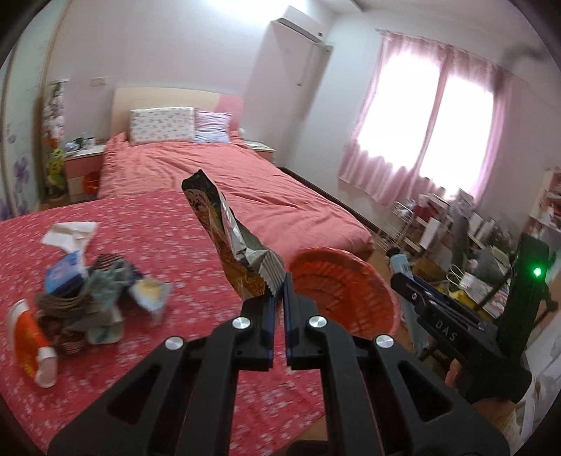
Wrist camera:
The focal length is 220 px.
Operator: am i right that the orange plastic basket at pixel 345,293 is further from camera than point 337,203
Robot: no
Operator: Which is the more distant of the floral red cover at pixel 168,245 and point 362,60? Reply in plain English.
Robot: My answer is point 362,60.
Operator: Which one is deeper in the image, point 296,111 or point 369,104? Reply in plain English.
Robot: The farther one is point 296,111.
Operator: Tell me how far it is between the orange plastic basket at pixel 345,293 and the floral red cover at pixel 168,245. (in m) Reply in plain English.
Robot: My estimate is 0.40 m.
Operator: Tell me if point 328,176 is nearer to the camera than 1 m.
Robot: no
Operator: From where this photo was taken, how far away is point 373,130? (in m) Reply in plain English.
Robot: Estimated at 2.08 m.
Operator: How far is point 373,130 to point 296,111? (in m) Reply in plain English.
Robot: approx 1.17 m
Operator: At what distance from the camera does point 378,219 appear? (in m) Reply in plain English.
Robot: 2.30 m, roughly.
